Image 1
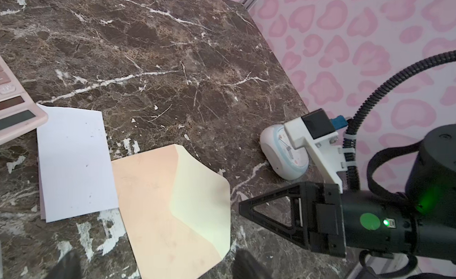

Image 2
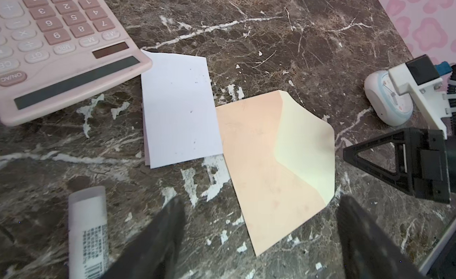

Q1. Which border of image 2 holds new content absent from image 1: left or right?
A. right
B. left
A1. B

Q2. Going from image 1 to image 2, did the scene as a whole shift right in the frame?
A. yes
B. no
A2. A

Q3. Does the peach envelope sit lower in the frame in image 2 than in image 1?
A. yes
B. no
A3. B

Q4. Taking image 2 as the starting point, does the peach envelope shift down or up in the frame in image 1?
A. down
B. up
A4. A

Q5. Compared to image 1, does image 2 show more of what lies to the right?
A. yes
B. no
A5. B

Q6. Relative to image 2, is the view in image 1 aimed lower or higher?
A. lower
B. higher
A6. B

